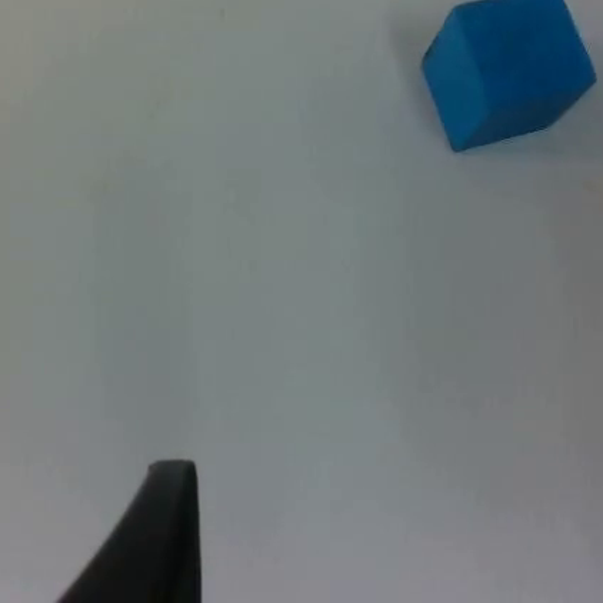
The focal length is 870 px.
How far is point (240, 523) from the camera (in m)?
0.362
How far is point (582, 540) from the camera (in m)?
0.369
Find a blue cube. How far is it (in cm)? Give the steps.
Pixel: (510, 66)
Edge pixels: (428, 91), (581, 40)
Apparent size = √((581 - 428)² + (91 - 40)²) = 161 px
Physical size ≈ 7.0 cm
Distance from the camera = focal length × physical size / apparent size = 870 × 7.0 / 161 = 37.8 cm
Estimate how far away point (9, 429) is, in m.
0.367
